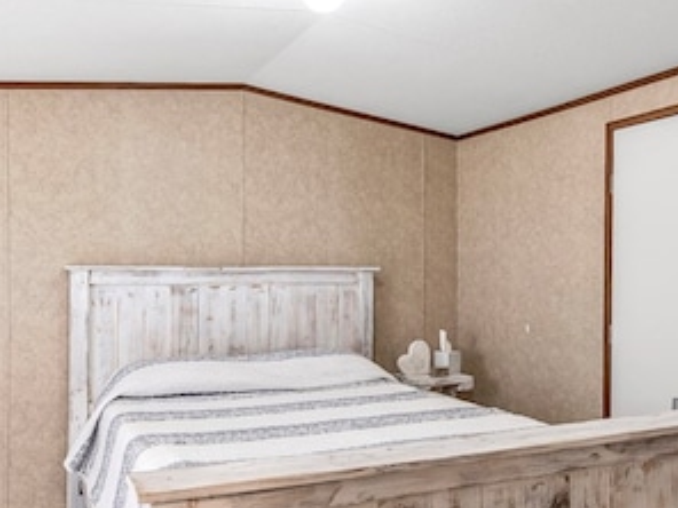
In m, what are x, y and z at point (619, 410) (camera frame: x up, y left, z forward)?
(-0.79, -1.38, 3.34)

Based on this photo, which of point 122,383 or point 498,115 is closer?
point 122,383

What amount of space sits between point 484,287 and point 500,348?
401 mm

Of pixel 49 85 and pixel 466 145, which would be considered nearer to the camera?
pixel 49 85

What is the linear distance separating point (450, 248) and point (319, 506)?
3.13 metres

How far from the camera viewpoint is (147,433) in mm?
2367

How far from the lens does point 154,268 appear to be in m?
3.41

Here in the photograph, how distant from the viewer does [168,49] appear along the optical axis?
9.99 feet

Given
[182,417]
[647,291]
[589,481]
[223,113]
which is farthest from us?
[223,113]

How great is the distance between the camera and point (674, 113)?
3.10m

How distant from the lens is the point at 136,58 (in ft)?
10.3

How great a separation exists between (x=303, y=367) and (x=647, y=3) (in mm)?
2140

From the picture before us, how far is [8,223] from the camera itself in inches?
128

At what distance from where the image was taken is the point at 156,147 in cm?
360

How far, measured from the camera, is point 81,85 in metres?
3.43

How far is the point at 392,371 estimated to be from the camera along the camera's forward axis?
406cm

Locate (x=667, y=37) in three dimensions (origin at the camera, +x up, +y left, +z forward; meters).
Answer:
(0.87, -1.31, 2.77)

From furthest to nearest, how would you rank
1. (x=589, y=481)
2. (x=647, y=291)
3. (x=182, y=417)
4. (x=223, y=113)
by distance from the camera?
(x=223, y=113) > (x=647, y=291) > (x=182, y=417) > (x=589, y=481)

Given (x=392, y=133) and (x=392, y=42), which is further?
(x=392, y=133)

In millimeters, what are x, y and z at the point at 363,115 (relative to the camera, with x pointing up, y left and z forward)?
(861, -136, 4160)

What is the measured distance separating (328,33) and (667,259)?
1.85 m

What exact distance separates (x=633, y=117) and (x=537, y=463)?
7.05ft

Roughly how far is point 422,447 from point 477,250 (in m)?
2.75
